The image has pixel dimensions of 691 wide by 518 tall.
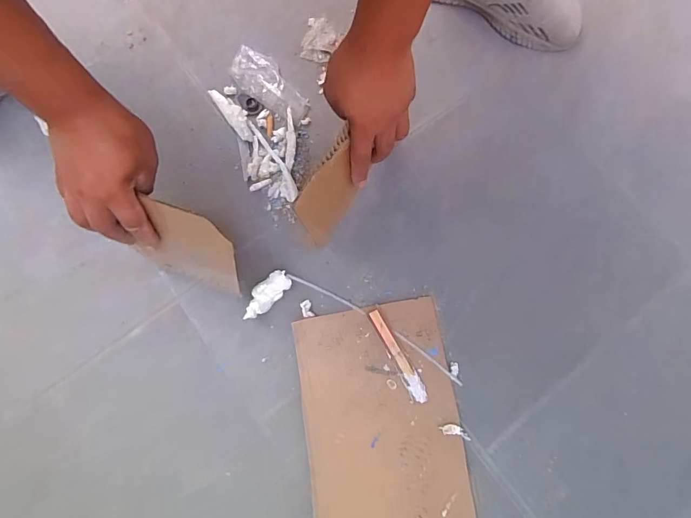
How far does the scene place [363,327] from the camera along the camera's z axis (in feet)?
1.708

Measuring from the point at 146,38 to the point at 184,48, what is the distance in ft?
0.225

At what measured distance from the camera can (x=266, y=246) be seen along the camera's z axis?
554 mm

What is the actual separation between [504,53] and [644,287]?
0.404 metres

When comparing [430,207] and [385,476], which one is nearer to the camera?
[385,476]

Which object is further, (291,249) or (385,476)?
(291,249)

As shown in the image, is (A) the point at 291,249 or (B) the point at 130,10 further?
(B) the point at 130,10

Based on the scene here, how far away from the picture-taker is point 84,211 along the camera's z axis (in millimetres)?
408

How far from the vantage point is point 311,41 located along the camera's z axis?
625mm

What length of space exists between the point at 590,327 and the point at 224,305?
1.616 feet

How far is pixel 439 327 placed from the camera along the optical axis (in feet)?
1.720

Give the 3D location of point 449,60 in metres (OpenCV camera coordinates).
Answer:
(0.159, -0.306, 0.608)

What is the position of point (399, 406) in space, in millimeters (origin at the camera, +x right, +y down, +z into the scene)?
(69, 186, 498)

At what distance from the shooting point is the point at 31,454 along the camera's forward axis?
1.607ft

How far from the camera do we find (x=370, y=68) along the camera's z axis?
15.19 inches

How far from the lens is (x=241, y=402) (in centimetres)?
51.1

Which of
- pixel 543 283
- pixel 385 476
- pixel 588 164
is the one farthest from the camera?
pixel 588 164

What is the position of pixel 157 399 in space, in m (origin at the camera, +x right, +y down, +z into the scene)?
(-0.246, 0.184, 0.518)

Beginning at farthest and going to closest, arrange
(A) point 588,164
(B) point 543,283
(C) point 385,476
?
(A) point 588,164
(B) point 543,283
(C) point 385,476

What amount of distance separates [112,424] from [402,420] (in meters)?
0.369

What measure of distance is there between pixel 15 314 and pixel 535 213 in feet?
2.413

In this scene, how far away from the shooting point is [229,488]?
1.620 feet

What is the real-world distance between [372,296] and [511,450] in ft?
0.847
